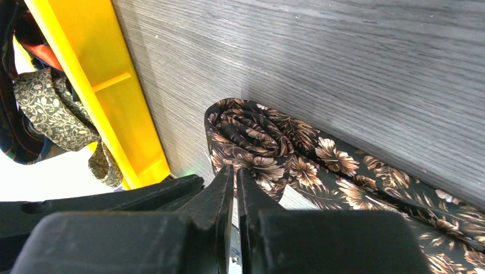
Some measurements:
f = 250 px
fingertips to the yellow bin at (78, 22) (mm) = 178
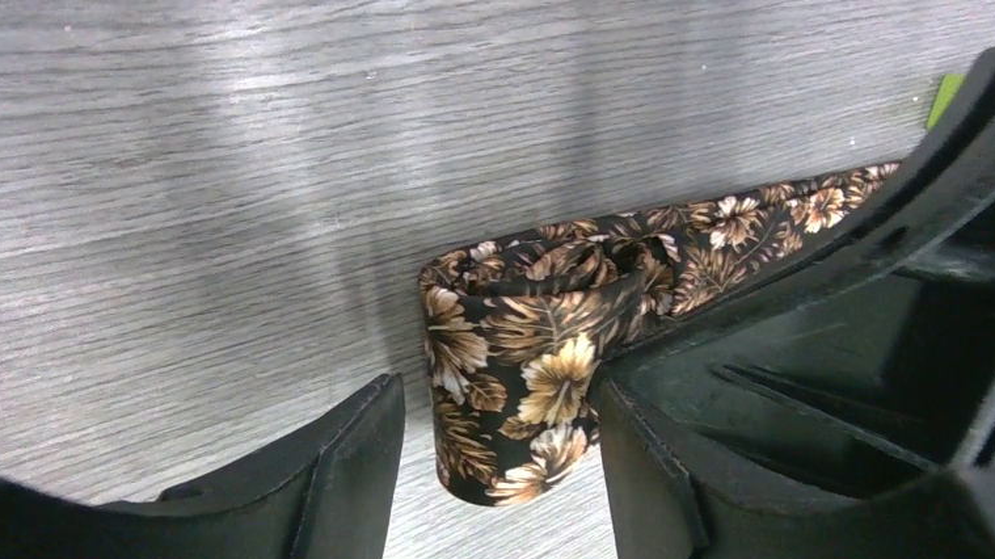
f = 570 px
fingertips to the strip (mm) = 31
